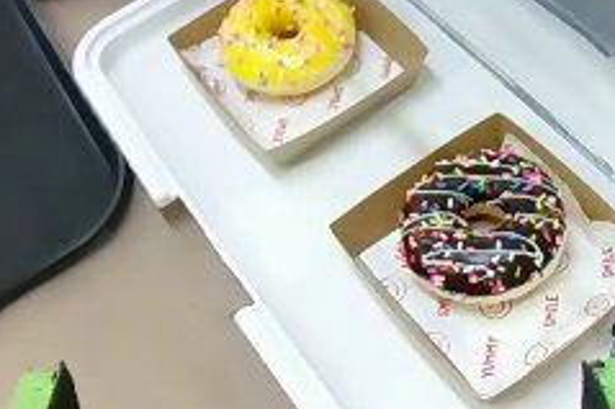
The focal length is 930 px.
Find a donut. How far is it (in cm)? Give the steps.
Location: (482, 219)
Edge pixels: (400, 227), (564, 227)
Apparent size = 564 - 400 = 164 px
True size ≈ 9.1 cm
Distance = focal length · true size / apparent size = 930 · 9.1 / 164 = 51.6 cm
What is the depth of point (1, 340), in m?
0.541
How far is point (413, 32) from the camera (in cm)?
62.2
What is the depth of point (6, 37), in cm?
72.2
